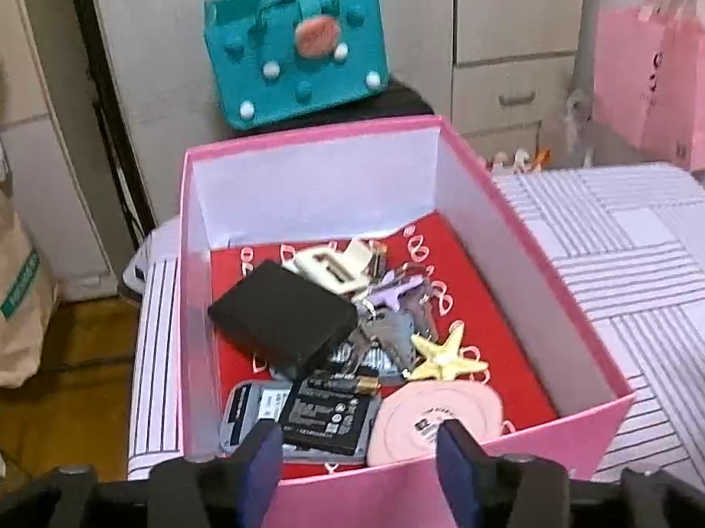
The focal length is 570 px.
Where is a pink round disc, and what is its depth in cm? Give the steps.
Pixel: (411, 415)
Edge pixels: (373, 427), (501, 404)
Apparent span = √((501 − 373)² + (427 − 404)²) = 130 px
Real span ≈ 7.2 cm
Depth = focal length × real span ÷ apparent span = 570 × 7.2 ÷ 130 = 31.6 cm
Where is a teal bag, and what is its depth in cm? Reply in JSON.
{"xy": [300, 49], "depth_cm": 85.3}
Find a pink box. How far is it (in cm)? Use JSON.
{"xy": [343, 180], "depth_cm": 45.9}
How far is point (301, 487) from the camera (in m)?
0.213
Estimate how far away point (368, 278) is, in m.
0.435
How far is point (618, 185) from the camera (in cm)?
56.0
